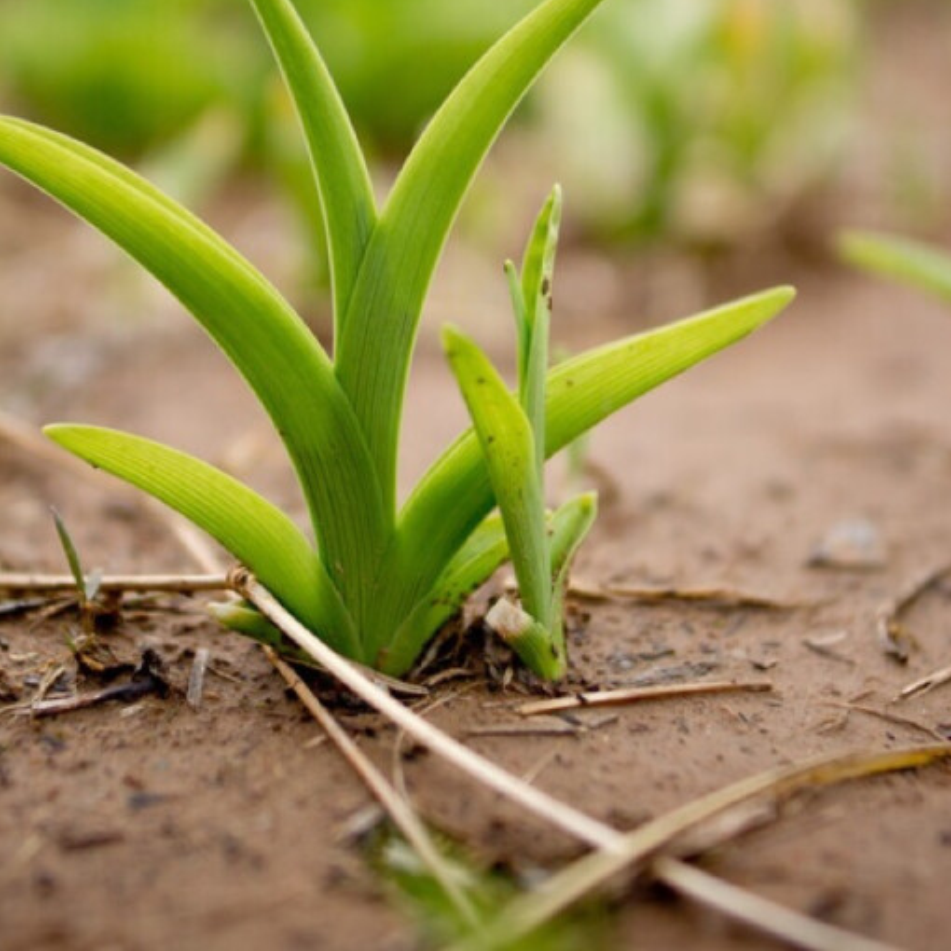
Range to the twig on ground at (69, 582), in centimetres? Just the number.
31.6

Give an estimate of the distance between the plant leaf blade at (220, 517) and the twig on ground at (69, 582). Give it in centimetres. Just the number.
5.8

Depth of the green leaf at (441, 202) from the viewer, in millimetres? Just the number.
262

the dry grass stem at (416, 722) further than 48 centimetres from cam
Nope

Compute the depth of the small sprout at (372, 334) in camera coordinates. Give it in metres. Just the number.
0.265

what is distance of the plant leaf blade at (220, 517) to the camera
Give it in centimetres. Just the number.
27.0

